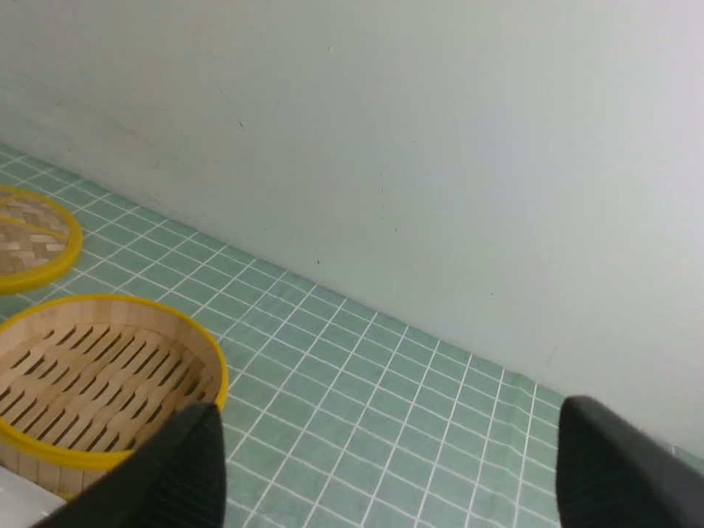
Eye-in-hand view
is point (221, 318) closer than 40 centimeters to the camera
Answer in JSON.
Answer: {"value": false}
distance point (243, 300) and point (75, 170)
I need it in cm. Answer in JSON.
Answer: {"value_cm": 36.8}
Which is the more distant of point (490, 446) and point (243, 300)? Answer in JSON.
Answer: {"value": "point (243, 300)"}
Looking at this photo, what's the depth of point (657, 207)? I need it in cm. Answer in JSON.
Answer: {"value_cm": 71.5}
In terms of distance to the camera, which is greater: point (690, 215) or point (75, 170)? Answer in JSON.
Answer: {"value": "point (75, 170)"}
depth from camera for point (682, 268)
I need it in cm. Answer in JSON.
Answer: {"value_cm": 73.7}
